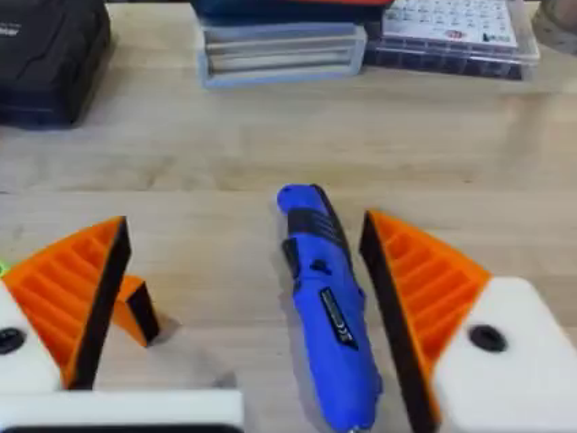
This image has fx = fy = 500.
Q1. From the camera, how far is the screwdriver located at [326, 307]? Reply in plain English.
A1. Close to 14.6 inches.

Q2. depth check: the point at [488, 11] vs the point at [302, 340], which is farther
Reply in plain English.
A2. The point at [488, 11] is the more distant one.

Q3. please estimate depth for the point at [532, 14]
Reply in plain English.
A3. Roughly 25.9 inches from the viewpoint.

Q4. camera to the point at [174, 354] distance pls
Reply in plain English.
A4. The camera is 15.1 inches from the point at [174, 354].

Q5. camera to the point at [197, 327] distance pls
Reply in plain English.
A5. It's roughly 15.6 inches from the lens.

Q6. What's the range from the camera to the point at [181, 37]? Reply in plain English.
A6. The point at [181, 37] sits about 23.6 inches away.

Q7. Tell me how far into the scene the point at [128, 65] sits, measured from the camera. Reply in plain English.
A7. Roughly 22.2 inches from the viewpoint.

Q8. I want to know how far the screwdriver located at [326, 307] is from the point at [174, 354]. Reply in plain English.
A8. Around 4.9 inches.

